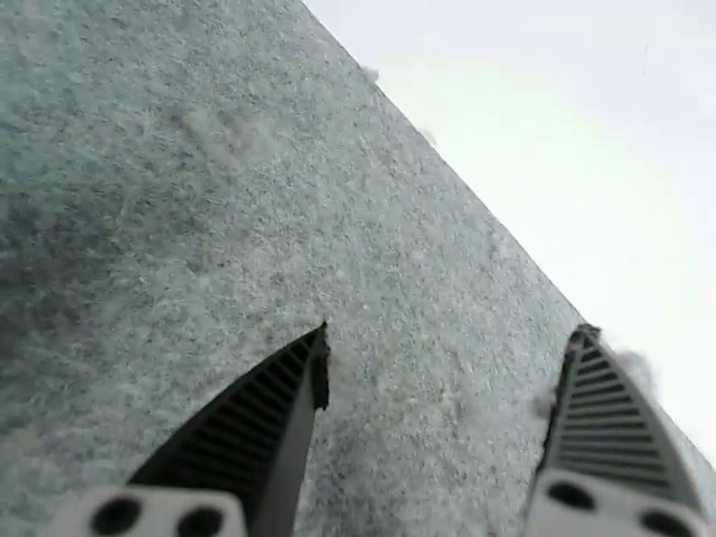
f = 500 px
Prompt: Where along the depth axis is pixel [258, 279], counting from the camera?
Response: 21.9 centimetres

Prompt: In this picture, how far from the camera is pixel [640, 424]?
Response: 8.7 centimetres

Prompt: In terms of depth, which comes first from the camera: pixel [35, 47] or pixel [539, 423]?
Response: pixel [35, 47]

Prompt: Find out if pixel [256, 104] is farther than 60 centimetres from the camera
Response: no

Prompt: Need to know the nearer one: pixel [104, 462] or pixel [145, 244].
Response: pixel [104, 462]

